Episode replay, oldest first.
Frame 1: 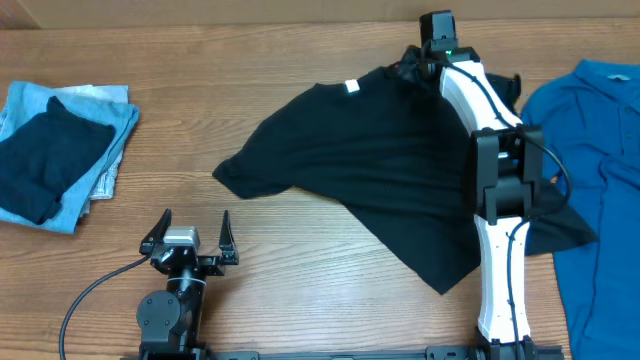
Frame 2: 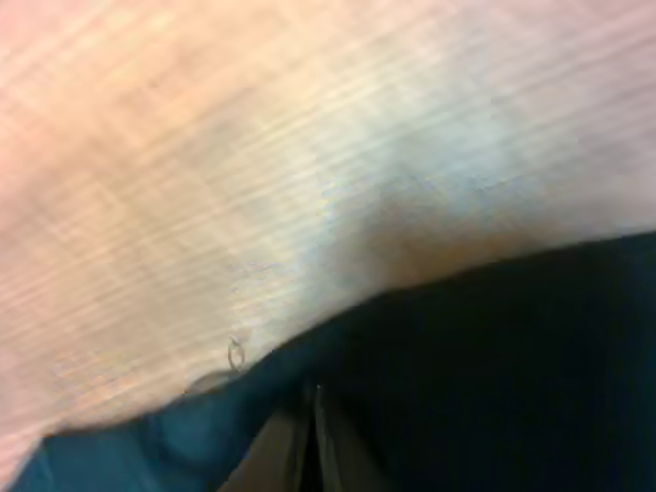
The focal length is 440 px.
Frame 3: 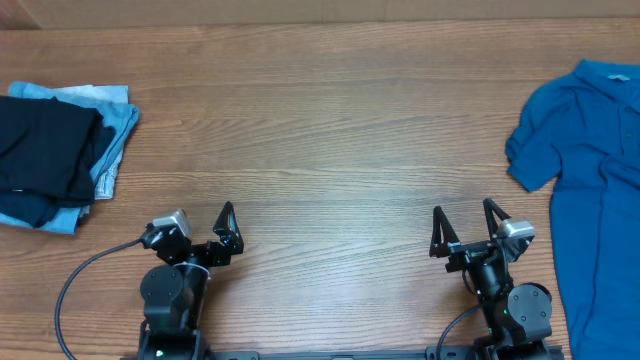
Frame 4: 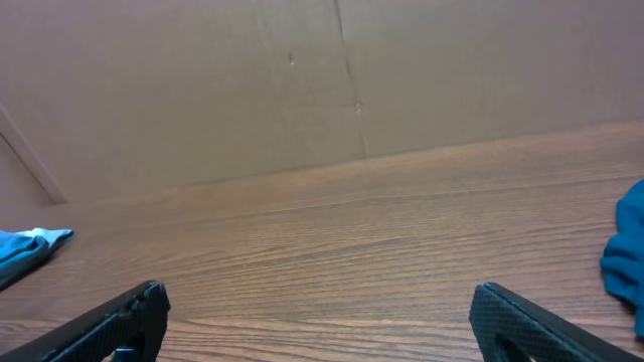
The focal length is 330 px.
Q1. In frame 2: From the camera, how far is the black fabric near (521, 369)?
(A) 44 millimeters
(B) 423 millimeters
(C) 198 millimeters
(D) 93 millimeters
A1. D

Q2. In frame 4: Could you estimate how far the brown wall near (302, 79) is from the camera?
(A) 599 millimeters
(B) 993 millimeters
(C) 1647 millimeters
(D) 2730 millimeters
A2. A

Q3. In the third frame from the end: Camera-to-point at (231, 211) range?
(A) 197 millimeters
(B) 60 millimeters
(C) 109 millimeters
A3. C

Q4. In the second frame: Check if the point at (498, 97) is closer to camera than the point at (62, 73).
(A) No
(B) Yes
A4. B

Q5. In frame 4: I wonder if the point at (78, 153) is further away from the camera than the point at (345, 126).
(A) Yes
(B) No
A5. A

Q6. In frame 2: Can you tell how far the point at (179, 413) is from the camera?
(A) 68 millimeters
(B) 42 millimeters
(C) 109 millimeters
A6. C

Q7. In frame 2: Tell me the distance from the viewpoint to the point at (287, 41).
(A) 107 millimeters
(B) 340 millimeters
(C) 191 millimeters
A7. A

